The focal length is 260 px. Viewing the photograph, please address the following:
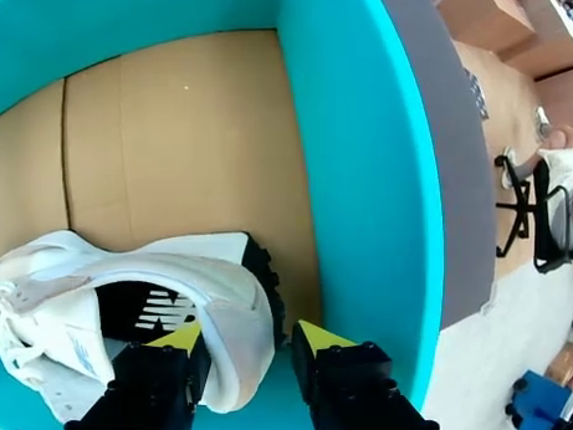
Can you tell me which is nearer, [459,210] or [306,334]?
[306,334]

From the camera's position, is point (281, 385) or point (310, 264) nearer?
point (281, 385)

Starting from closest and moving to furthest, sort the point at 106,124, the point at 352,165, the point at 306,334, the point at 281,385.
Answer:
the point at 306,334, the point at 352,165, the point at 281,385, the point at 106,124

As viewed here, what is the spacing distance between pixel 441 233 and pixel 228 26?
0.729 feet

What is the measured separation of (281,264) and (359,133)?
0.124 m

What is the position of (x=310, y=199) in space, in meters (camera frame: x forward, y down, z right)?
(0.205, -0.012, 0.019)

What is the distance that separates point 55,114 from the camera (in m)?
0.164

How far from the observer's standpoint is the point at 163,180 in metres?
0.186

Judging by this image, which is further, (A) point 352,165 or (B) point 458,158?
(B) point 458,158

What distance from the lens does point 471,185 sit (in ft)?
0.793

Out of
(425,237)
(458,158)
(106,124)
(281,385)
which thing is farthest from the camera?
(458,158)

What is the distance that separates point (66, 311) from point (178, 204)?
115 millimetres

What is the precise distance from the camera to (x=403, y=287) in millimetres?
91

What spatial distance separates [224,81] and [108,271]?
0.166 metres

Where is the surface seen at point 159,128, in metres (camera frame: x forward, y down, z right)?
(0.183, -0.070, -0.099)

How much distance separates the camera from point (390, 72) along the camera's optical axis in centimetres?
7.4

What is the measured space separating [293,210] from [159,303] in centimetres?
12.0

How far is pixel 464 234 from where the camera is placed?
0.794 feet

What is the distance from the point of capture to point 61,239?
0.508 feet

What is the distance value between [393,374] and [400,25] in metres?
0.326

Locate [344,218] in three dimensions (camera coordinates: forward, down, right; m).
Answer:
(0.146, 0.002, 0.033)

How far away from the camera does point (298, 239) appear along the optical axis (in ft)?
0.671

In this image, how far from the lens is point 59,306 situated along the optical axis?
0.304ft
